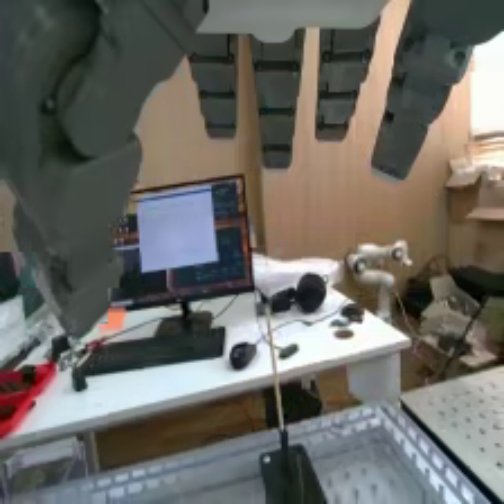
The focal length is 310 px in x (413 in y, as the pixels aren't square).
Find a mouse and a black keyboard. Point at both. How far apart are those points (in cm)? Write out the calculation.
Mouse: at (241, 354), depth ~ 83.2 cm
Black keyboard: at (138, 354), depth ~ 94.7 cm
Offset across the image ~ 32.5 cm
Depth offset = 94.7 - 83.2 = 11.5 cm
Distance = sqrt(offset across the image**2 + depth offset**2) = sqrt(32.5**2 + 11.5**2) = 34.5 cm
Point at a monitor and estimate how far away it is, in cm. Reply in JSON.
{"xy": [185, 244], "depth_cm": 110.2}
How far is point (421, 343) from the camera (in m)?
2.119
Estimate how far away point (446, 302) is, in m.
2.455
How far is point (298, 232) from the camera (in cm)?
268.9
